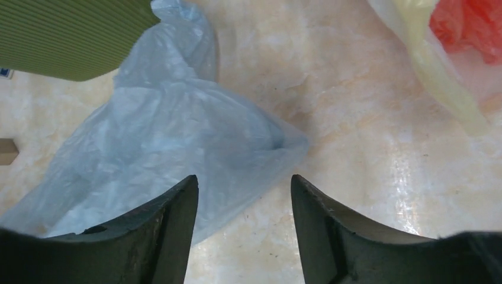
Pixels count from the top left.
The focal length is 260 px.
Operator: If you covered the half of the photo that doesn't show the small wooden block at (9, 152), which half would stay visible, left or right?
Robot: Left.
Operator: If the robot kept only the left half of the image, would the part of the trash bag at (174, 128) still be visible?
Robot: Yes.
Operator: Suppose the left side of the image were blacked out. Would the small wooden block at (9, 152) be hidden?
Robot: Yes.
